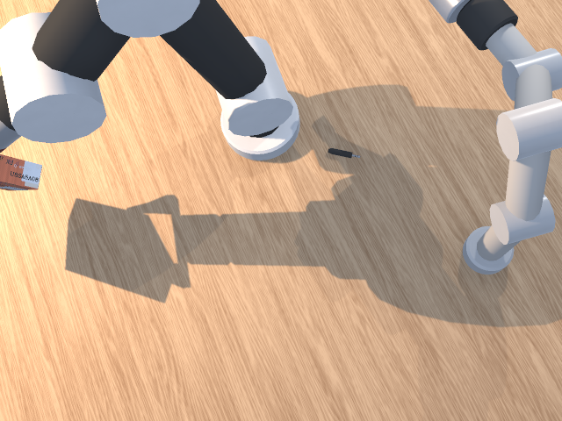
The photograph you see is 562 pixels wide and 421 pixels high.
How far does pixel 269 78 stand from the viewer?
32.53 inches

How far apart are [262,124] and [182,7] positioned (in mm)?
309

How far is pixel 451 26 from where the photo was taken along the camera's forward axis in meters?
1.02

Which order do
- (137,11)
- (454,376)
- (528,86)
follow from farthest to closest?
1. (454,376)
2. (528,86)
3. (137,11)

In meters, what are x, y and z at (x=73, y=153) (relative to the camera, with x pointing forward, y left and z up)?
(1.021, 0.369, 0.102)

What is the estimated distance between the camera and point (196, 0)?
1.911 feet

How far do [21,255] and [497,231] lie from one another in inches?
29.76

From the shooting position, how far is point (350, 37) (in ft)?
3.39

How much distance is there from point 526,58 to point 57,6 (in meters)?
0.55

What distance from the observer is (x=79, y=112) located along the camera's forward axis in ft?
2.13

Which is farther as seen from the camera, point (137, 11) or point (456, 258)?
point (456, 258)

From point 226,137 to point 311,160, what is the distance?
0.15 metres

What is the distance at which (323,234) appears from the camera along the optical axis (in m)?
0.93

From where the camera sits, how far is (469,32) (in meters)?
0.75

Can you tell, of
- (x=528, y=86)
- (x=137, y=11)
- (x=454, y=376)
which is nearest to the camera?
(x=137, y=11)

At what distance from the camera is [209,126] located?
100.8cm

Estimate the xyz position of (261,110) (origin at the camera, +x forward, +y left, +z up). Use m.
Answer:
(0.832, 0.029, 0.146)

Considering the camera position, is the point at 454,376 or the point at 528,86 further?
the point at 454,376

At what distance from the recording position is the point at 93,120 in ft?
2.21

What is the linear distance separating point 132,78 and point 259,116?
334mm

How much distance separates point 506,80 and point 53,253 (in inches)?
29.61

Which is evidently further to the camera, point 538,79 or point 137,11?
point 538,79

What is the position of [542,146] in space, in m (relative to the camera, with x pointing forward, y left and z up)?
(0.594, -0.270, 0.066)
